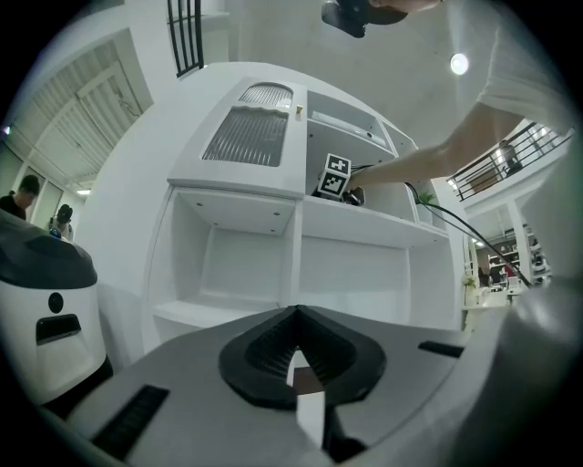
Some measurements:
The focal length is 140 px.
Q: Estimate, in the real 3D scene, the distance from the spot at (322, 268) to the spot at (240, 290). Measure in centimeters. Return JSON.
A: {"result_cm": 30.4}
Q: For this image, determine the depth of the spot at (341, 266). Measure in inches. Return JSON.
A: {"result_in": 20.6}
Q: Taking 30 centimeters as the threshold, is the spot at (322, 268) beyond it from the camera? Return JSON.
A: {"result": true}
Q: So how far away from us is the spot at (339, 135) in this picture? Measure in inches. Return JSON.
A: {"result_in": 16.3}
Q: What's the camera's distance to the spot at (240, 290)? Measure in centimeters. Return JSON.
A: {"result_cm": 41.8}
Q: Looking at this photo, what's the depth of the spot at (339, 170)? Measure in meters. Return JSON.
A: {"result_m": 0.299}
